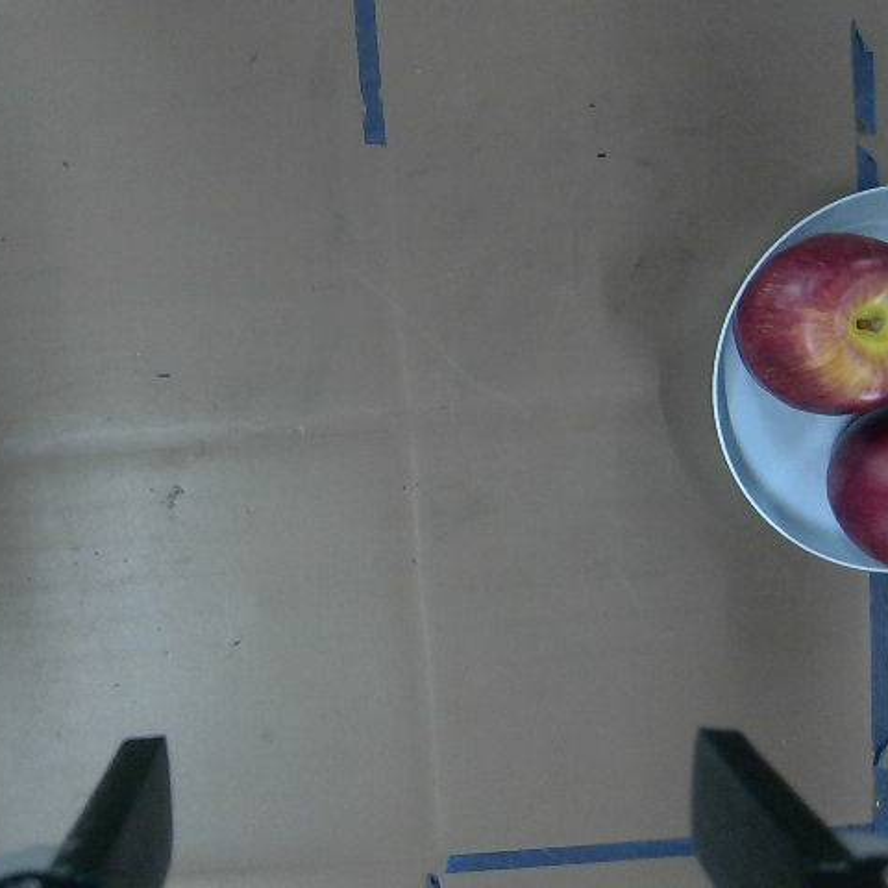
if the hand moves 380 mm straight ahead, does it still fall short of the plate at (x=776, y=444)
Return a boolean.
False

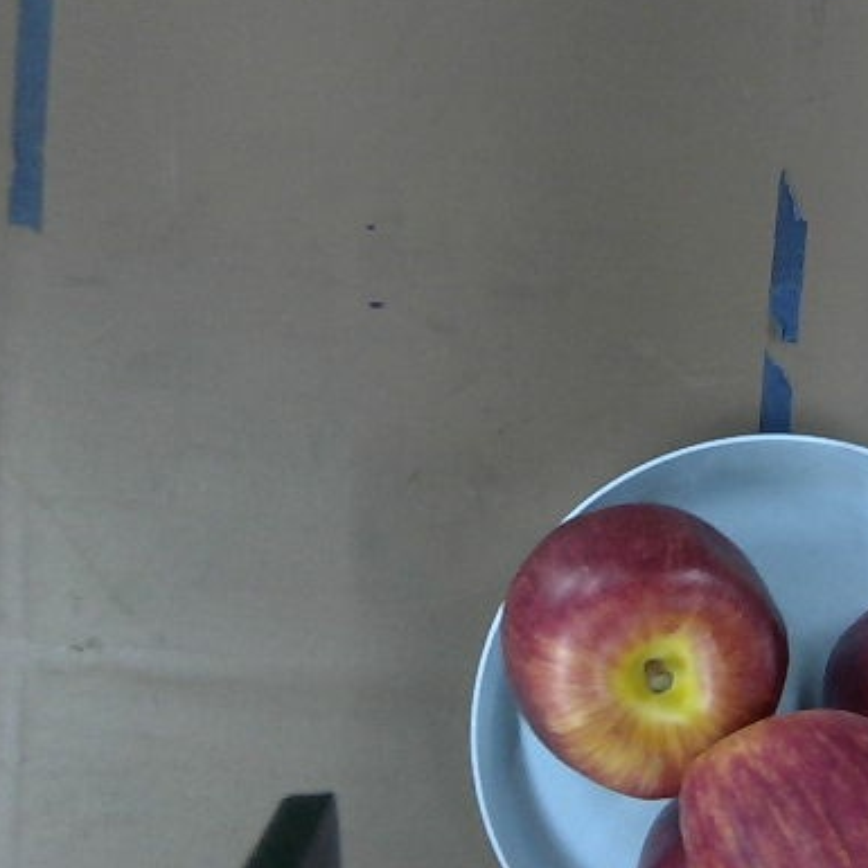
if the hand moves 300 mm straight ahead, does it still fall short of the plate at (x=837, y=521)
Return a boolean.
False

